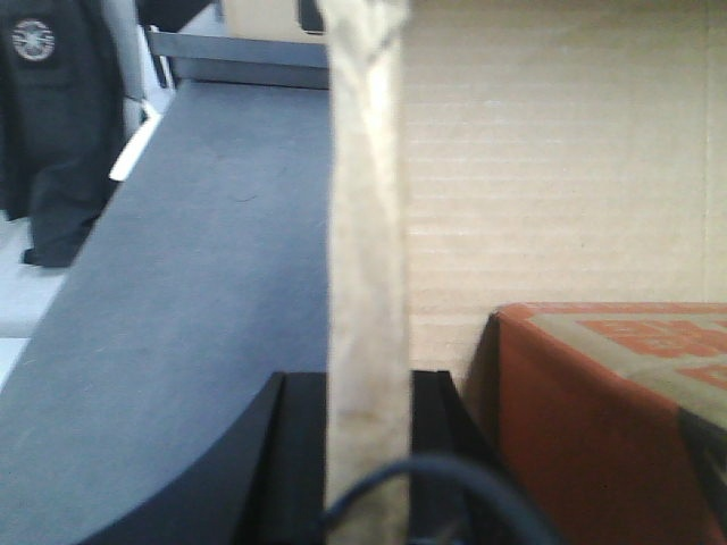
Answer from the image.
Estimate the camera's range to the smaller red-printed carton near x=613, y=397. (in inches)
Approximately 6.0 inches.
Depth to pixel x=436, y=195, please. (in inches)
Approximately 9.7 inches.
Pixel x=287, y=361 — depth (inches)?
Approximately 21.3 inches.
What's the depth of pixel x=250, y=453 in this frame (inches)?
Approximately 3.1 inches.
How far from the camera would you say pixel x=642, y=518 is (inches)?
Approximately 5.7 inches.
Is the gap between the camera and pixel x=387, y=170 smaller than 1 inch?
Nope.
